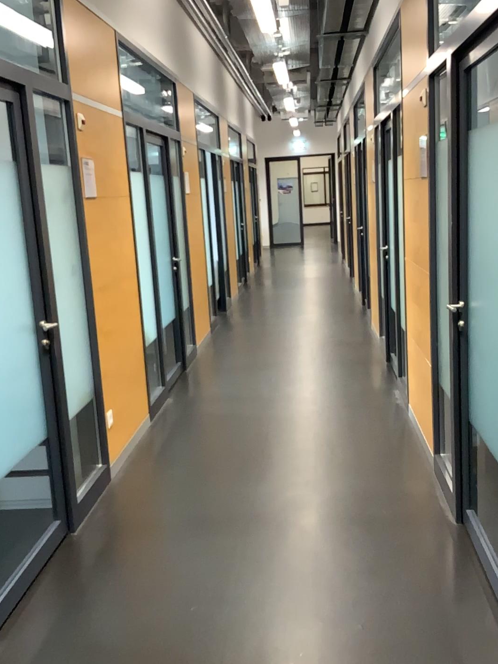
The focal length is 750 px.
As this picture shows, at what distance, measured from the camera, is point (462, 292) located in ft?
12.6

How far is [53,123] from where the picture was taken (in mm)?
3773

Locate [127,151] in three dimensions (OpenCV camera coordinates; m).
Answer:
(-0.80, -1.19, 4.94)

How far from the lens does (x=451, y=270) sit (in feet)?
12.5

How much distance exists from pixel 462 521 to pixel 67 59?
306cm

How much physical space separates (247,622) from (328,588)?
377 mm

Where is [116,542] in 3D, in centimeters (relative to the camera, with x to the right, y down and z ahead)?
(-60, 96, 348)

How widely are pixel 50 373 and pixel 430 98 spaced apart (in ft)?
7.47

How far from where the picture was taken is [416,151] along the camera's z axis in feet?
12.8

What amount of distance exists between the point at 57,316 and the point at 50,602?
1320 mm

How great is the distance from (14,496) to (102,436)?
0.62m

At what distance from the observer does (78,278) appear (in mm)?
4072

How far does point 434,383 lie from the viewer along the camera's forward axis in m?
4.08

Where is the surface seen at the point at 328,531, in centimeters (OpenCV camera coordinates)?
(36, 91, 343)

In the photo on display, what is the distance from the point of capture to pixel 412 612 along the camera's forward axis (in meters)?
2.75

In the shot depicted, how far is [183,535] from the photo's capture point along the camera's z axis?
350cm

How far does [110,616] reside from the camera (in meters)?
2.87
